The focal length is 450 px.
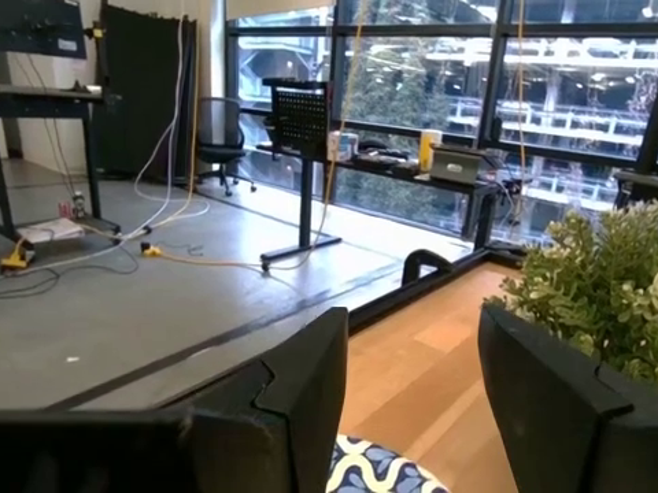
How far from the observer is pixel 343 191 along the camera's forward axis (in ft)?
12.676

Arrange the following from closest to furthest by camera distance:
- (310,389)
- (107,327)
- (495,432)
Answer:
1. (310,389)
2. (495,432)
3. (107,327)

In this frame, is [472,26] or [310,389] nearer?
[310,389]

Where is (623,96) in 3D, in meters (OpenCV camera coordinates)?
(1.836, -0.940, 2.582)

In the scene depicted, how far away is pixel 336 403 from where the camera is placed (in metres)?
0.089

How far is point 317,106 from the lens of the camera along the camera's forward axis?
2336 mm

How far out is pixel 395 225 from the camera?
374.0cm

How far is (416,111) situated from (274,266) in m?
1.615

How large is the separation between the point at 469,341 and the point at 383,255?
263.2cm

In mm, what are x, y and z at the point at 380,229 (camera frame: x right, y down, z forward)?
(430, -139, 3624)

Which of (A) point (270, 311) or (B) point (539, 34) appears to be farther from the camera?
(B) point (539, 34)

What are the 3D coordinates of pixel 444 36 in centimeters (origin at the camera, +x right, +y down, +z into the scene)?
(83.5, -151.0, 311.3)

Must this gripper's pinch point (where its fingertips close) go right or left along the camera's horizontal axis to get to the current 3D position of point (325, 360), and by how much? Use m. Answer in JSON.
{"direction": "left", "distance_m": 0.022}

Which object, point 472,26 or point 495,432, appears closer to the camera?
point 495,432

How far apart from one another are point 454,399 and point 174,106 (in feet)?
13.813

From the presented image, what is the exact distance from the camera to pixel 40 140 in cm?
406.4

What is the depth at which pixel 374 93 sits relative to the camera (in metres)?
3.501

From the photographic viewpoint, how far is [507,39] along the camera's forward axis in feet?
9.440

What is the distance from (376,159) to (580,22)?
5.565ft

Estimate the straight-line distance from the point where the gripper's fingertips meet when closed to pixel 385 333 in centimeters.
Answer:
40.5

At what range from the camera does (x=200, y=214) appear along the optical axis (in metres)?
3.702

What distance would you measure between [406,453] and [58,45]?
2.977 meters

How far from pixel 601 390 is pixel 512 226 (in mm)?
3332

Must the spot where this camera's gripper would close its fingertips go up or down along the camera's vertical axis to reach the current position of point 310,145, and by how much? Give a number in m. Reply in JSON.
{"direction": "up", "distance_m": 0.562}

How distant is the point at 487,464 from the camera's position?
32.3cm

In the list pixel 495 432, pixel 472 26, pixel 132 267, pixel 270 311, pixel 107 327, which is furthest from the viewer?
pixel 472 26

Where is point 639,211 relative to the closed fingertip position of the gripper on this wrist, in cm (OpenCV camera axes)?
(16.7, -4.2, 14.3)
